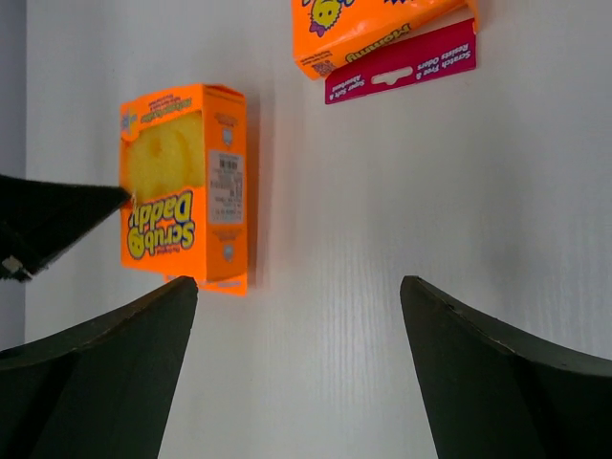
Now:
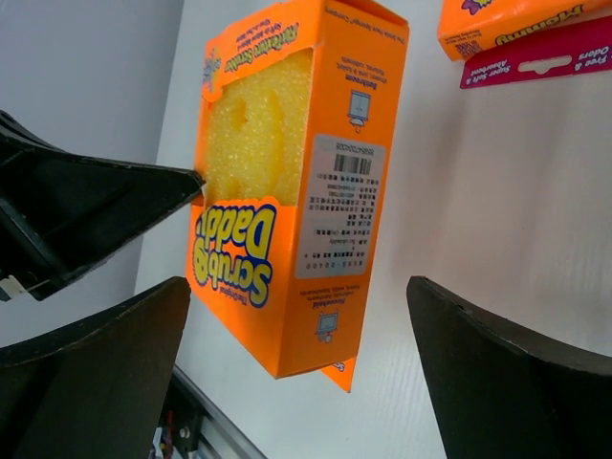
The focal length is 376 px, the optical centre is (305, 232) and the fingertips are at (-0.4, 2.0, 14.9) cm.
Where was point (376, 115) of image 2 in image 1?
[235, 139]
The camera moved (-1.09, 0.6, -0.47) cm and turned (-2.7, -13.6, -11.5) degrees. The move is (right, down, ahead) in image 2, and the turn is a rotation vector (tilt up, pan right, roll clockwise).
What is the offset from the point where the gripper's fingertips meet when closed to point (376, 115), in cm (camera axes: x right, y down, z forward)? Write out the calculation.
Match in image 1: (235, 139)
Lens distortion: small
Without the rotation = (235, 139) rotated by (2.7, 13.6, 11.5) degrees = (346, 118)
Disparity in x = 346 − 376 = -30 px
Pixels from centre = 346 − 305 = 41 px
Depth = (focal length × move right − pixels from centre × move ahead) ÷ disparity = (376 × (-1.09) − 41 × (-0.47)) ÷ (-30) = (-409.84 − (-19.27)) ÷ (-30) = -390.57 ÷ (-30) = 13.0 cm
Right of the camera = (x − centre x) × depth ÷ focal length = (376 − 305) × 13.0 ÷ 376 = 2.5 cm
Down from the camera = (y − centre y) × depth ÷ focal length = (115 − 232) × 13.0 ÷ 376 = -4.0 cm
From the fingertips = (right, down, depth) − fingertips = (2.5, -4.0, 13.0) − (-0.4, 2.0, 14.9) = (2.9, -6.0, -1.9) cm
Between the fingers? no
